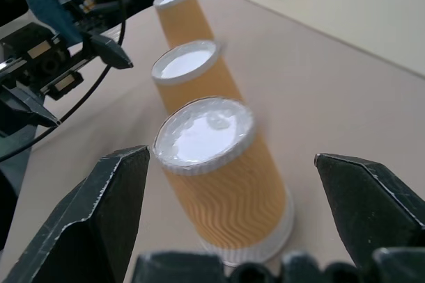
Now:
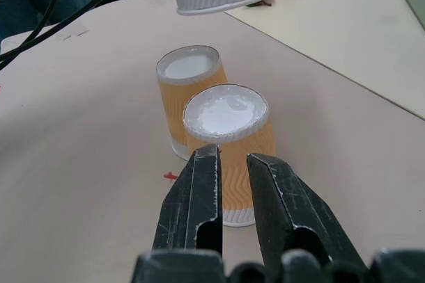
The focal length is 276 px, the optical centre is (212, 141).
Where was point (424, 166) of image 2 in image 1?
out of view
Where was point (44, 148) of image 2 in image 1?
[80, 151]
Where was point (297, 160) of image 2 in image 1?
hidden
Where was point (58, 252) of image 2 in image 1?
hidden
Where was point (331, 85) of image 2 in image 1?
[372, 72]
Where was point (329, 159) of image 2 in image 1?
[365, 157]
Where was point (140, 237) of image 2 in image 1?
[155, 239]
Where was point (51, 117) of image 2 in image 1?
[88, 121]
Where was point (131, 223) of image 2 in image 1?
[148, 224]
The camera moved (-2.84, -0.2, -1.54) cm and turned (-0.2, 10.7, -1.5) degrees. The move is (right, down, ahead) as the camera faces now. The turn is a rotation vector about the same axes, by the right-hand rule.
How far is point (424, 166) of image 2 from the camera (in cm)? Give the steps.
Same point in image 1: out of view, so can't triangulate
Depth by eye: about 22.5 cm
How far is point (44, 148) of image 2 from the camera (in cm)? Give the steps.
Same point in image 1: (80, 151)
Lens distortion: small
With the camera's turn undone = (80, 151) rotated by (0.2, -10.7, 1.5) degrees = (9, 147)
Disparity in x = 9 - 44 = -35 px
Pixels from centre = 9 - 212 = -203 px
Depth = (focal length * move right - pixels from centre * move ahead) / disparity = (276 * (-2.84) - (-203) * (-1.54)) / (-35) = (-783.84 - 312.62) / (-35) = -1096.46 / (-35) = 31.3 cm
